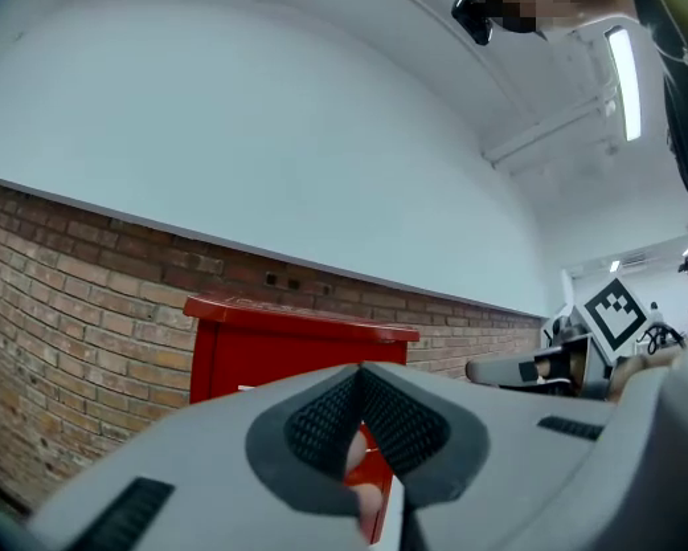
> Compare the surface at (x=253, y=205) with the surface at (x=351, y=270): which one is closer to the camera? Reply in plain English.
the surface at (x=253, y=205)
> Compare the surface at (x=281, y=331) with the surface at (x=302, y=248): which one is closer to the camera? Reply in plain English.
the surface at (x=281, y=331)
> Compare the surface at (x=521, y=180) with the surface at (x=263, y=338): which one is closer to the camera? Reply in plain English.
the surface at (x=263, y=338)
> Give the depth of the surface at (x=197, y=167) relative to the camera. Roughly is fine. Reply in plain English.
0.44 m.
